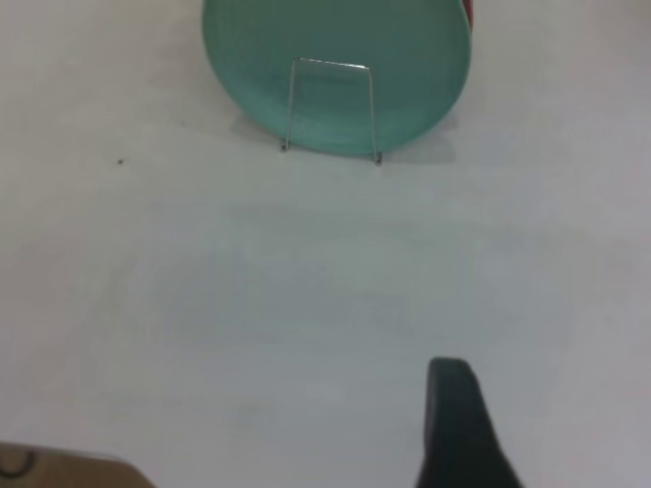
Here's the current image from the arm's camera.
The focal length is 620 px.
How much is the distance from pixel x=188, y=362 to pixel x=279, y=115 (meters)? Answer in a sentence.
From pixel x=188, y=362 to pixel x=279, y=115 it is 0.231 m.
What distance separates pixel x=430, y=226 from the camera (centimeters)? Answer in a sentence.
Pixel x=430, y=226 is at a depth of 51.3 cm.
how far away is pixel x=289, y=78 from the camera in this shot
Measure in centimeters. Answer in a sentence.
Looking through the camera, pixel x=289, y=78 is about 53.4 cm away.
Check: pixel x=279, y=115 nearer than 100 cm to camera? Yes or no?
yes
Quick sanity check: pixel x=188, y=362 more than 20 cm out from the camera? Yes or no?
yes
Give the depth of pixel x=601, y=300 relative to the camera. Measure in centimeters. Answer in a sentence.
The camera is separated from pixel x=601, y=300 by 47.9 cm.
